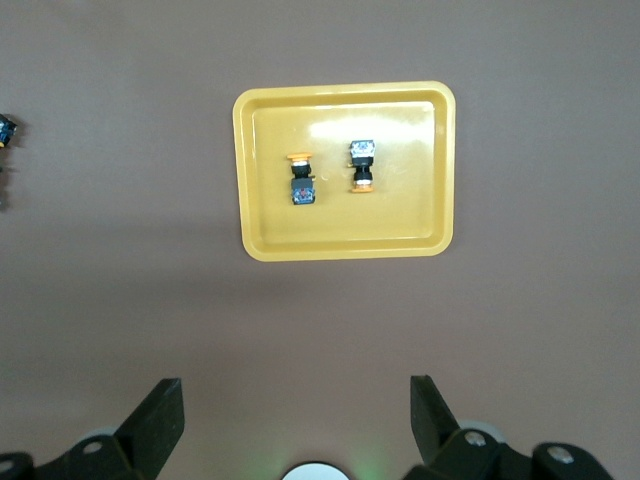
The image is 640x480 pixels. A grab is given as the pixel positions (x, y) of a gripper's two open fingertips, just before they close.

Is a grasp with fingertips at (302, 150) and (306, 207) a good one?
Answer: Yes

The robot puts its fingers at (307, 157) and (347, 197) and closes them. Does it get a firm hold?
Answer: No

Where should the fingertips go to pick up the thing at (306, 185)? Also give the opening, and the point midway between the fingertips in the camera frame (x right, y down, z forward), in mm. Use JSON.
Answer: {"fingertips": [[286, 180], [318, 177]], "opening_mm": 52, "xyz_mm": [-31, -99, 615]}

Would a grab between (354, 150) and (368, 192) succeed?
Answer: No

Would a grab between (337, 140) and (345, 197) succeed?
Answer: No

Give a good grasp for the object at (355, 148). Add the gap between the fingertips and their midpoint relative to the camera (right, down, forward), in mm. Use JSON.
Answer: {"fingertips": [[344, 166], [378, 166]], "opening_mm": 52, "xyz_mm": [62, -118, 608]}

